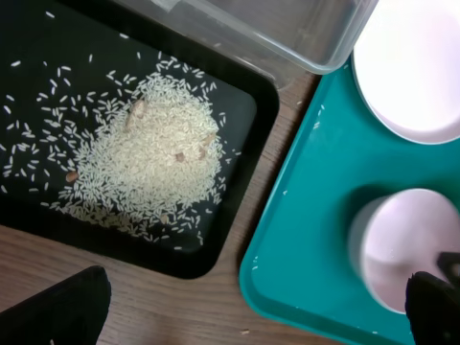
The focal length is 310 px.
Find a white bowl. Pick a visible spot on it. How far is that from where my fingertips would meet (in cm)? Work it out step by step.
Where the fingertips would meet: pixel (256, 283), depth ≈ 9.5 cm
White bowl: pixel (406, 228), depth ≈ 32.7 cm
Ahead = object depth − fingertip depth = 32.7 − 9.5 = 23.2 cm
Right of the fingertips ≈ 15.6 cm
Down from the fingertips ≈ 2.4 cm
Straight-line distance = √(ahead² + right² + down²) = √(23.2² + 15.6² + 2.4²) = 28.1 cm
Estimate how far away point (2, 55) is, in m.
0.251
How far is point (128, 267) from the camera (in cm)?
29.3
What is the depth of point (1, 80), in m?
0.252
